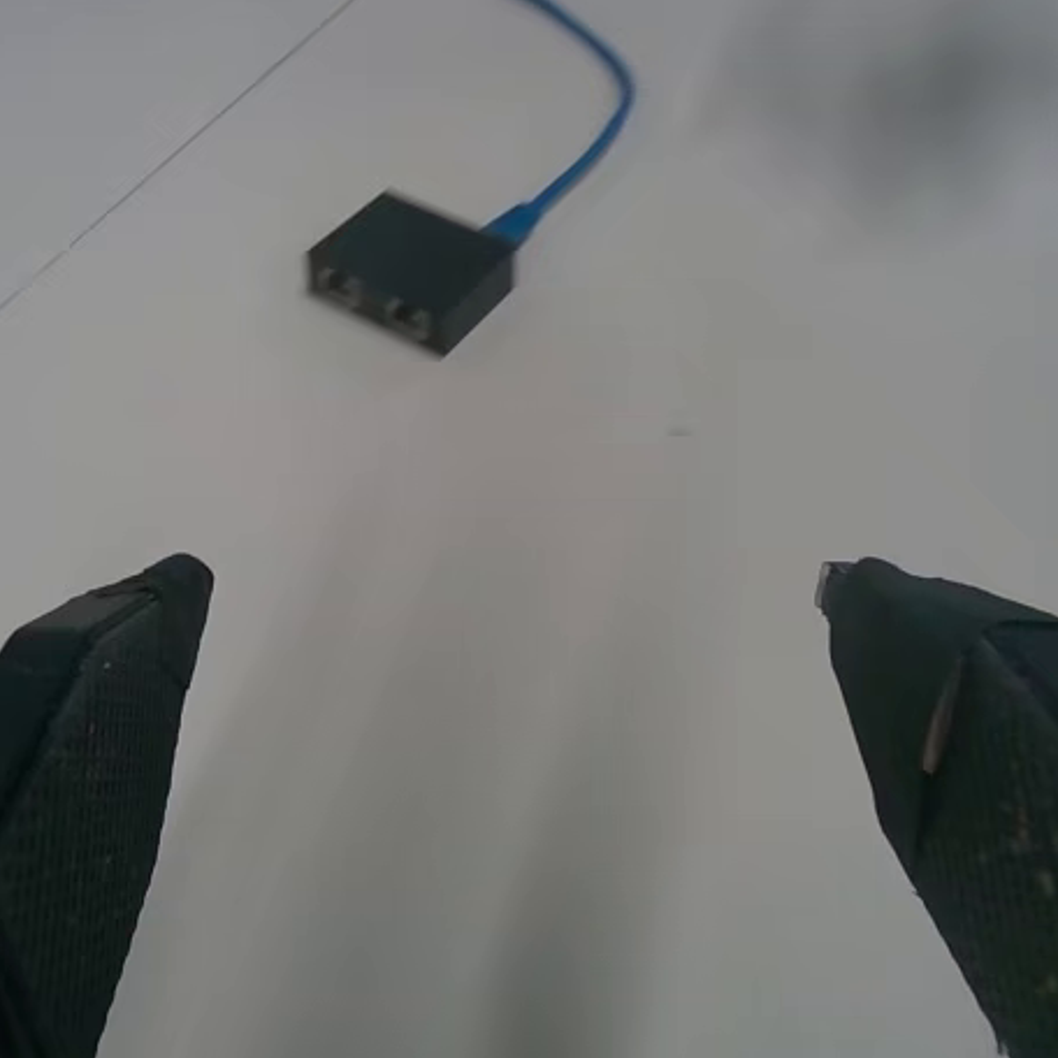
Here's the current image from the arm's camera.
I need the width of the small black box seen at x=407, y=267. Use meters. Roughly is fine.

0.06 m

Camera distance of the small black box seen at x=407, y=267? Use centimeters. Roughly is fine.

29 cm

